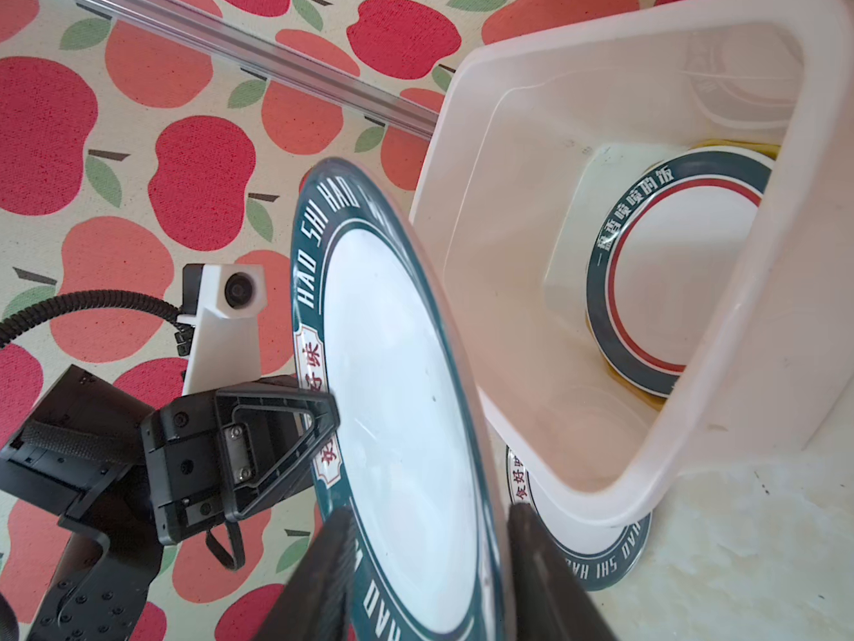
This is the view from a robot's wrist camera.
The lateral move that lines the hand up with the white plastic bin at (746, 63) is 154 mm to the right.
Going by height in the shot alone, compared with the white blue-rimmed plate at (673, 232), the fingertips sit lower.
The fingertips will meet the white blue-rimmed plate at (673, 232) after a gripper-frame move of 202 mm to the right, 37 mm down and 267 mm forward.
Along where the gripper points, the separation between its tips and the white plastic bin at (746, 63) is 165 mm.
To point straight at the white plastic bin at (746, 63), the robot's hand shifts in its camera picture up.
